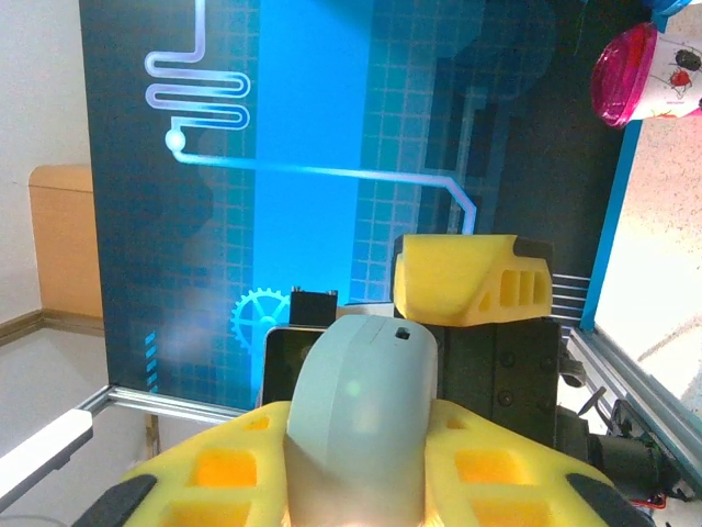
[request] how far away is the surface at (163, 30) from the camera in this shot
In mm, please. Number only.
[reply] 750
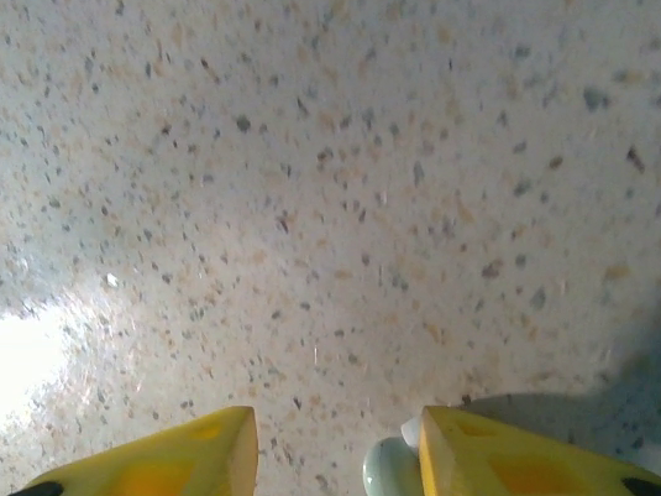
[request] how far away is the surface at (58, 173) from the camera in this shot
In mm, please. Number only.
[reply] 139
